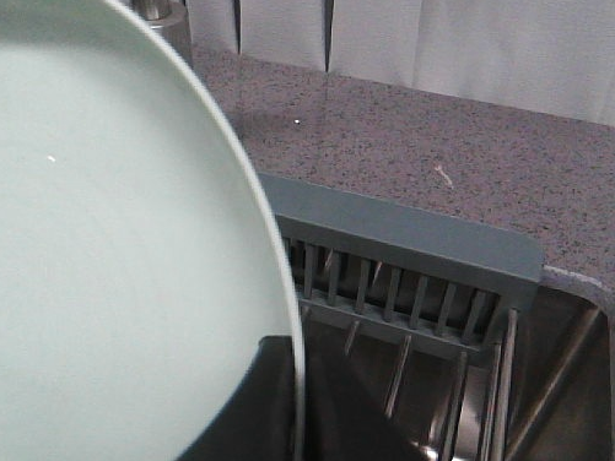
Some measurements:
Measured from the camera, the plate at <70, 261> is 15 centimetres away.
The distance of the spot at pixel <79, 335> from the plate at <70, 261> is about 2 centimetres.
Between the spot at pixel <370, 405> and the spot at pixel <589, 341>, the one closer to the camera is the spot at pixel <370, 405>.
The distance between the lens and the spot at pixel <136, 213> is 14 centimetres.
